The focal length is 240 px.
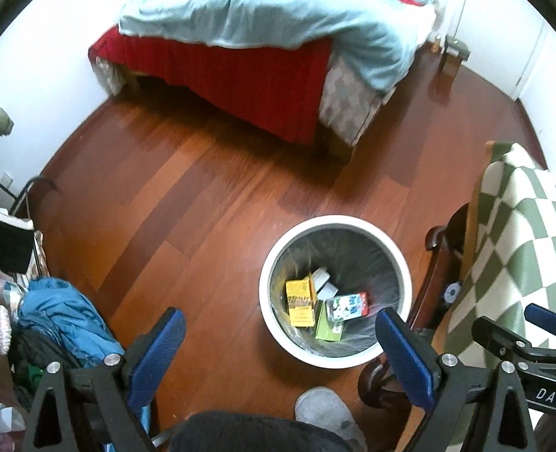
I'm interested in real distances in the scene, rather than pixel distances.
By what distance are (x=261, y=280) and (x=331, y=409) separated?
355 mm

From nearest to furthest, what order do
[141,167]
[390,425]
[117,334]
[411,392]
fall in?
[411,392] < [390,425] < [117,334] < [141,167]

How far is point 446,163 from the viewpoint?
2.527 ft

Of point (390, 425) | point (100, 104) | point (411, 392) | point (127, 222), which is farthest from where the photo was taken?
point (100, 104)

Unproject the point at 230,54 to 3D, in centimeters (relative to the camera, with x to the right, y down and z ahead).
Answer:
(-13.3, -48.8, 54.4)

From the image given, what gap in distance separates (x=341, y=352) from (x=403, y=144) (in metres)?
0.812

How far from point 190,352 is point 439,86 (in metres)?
1.824

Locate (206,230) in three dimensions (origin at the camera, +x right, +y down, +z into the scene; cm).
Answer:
(-21.0, 1.2, 68.3)

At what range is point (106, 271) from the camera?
63.6 cm

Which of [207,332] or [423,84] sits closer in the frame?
[207,332]

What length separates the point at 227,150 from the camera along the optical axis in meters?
0.814

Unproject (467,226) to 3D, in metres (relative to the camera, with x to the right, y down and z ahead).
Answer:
(0.469, -0.007, 0.457)

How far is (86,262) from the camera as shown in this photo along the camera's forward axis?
0.652 metres

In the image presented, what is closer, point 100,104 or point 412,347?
point 412,347

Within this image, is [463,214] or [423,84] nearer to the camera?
[463,214]

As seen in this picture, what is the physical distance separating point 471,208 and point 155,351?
0.643 meters

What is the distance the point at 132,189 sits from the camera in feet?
2.534

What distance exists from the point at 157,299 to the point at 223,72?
2.313 feet

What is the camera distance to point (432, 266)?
562 millimetres

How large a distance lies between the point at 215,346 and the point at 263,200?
1.432 feet

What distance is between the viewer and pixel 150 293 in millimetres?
605

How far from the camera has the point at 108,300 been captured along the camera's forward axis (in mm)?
594

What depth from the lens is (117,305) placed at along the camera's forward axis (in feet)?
1.927
